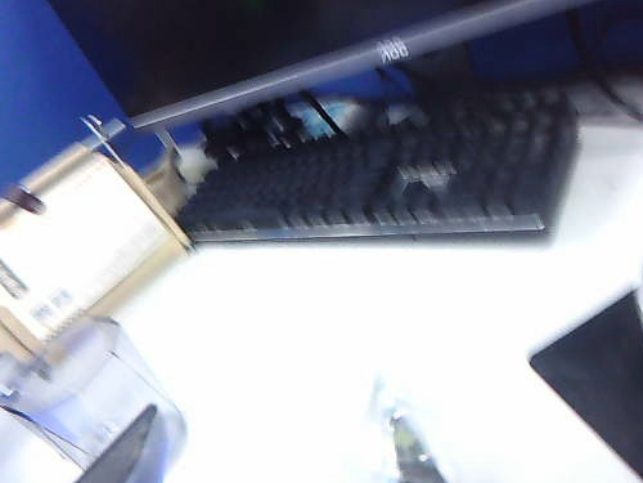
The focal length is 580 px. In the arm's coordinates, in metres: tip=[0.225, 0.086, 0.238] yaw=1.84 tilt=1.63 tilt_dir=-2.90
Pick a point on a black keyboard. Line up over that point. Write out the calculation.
Black keyboard: at (471, 165)
Going straight down, the gripper lands: below the picture
Error right in the picture: about 0.051 m
Error up in the picture: about 0.350 m
Picture right, in the arm's axes = (cos(yaw), sin(yaw)) = (cos(1.84), sin(1.84)) = (-0.266, 0.964)
Picture up, in the arm's axes = (-sin(yaw), cos(yaw)) = (-0.964, -0.266)
Move = error right * picture right + error up * picture up = 0.051 * (-0.266, 0.964) + 0.350 * (-0.964, -0.266) = (-0.351, -0.044) m
Target = tip + move = (0.225, 0.086) + (-0.351, -0.044) = (-0.126, 0.042) m
Length of the move = sqrt((-0.351)^2 + (-0.044)^2) = 0.354 m
Lined up to begin with (within 0.02 m)? 0.354 >= 0.02, so no
